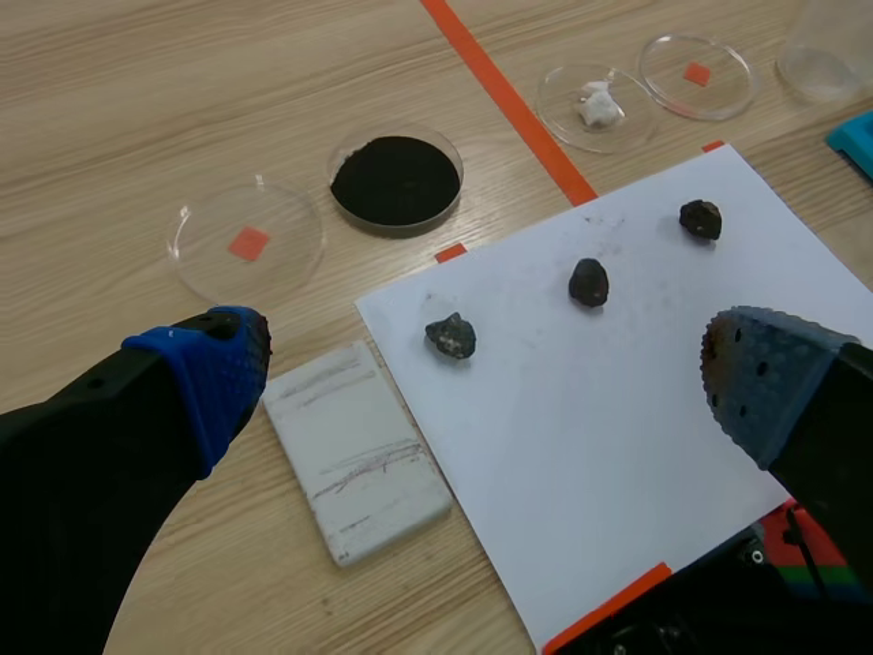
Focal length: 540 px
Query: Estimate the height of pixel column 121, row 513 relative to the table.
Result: 20.1 cm.
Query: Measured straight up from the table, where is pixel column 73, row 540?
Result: 20.9 cm.
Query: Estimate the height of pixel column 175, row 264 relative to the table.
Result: 0.0 cm.
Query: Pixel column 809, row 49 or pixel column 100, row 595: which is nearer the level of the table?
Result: Pixel column 809, row 49.
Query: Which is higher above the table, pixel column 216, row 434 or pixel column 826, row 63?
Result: Pixel column 216, row 434.
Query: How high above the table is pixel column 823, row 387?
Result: 20.9 cm.
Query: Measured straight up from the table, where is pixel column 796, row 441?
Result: 20.0 cm.
